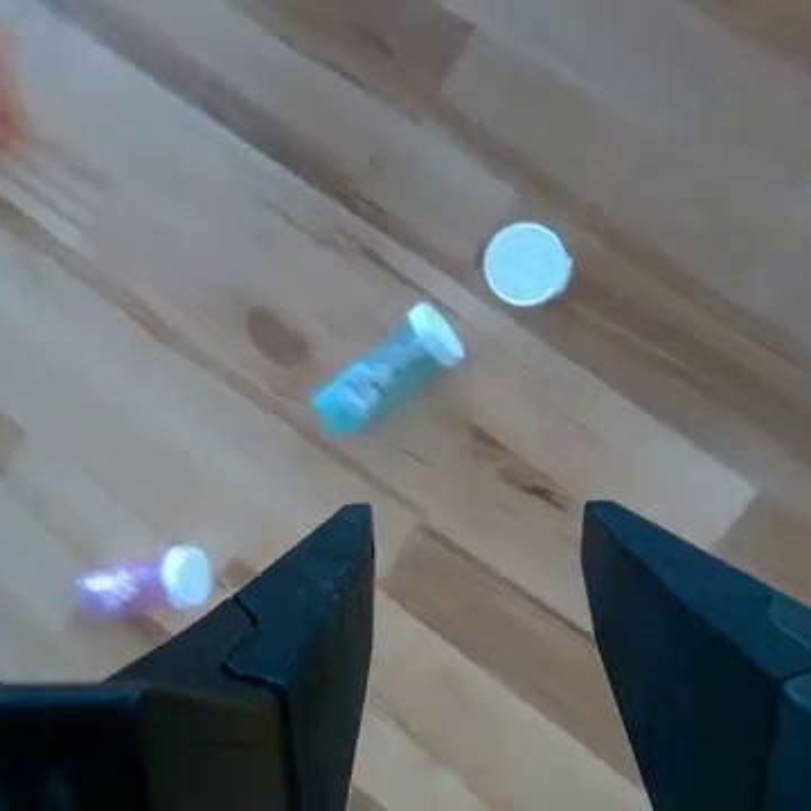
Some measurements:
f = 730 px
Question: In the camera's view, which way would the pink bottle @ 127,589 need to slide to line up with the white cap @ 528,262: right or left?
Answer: right

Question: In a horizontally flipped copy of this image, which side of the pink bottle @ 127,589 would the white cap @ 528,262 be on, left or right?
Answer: left

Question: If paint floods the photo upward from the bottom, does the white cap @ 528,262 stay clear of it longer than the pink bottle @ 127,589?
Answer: yes

